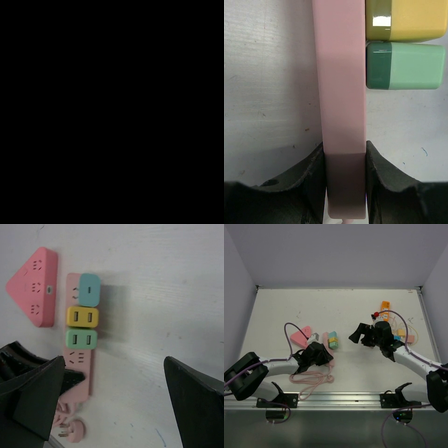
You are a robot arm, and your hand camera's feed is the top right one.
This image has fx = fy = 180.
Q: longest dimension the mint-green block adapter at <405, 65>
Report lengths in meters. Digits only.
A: 0.04
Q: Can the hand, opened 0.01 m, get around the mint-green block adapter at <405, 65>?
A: No
